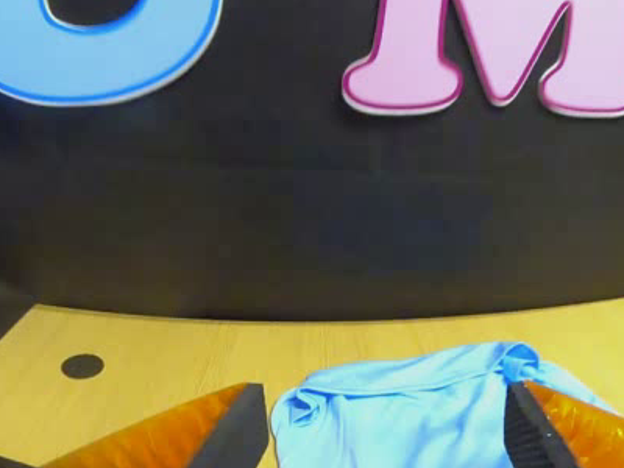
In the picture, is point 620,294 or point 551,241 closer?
point 551,241

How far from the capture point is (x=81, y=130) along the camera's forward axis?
0.455m

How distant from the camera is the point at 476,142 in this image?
0.479 metres

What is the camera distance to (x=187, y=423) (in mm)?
126

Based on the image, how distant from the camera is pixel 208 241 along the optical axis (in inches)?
21.65

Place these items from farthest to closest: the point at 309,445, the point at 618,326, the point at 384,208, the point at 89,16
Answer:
the point at 618,326 > the point at 384,208 > the point at 309,445 > the point at 89,16

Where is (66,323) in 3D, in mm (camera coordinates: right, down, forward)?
(-336, 145, 619)

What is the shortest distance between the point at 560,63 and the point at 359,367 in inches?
16.88

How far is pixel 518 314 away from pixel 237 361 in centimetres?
37.3

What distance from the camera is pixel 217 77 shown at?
43.0 cm

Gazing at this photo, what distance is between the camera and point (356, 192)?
0.509 metres

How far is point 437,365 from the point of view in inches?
21.47

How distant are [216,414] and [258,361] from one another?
0.456 m

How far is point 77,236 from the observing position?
54.7 cm

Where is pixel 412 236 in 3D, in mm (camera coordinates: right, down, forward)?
(109, 4, 548)

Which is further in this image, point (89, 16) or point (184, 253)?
point (184, 253)

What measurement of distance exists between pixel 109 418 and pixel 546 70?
0.597 meters

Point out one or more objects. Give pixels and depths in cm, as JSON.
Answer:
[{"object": "light blue shirt", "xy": [393, 451], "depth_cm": 41.4}]
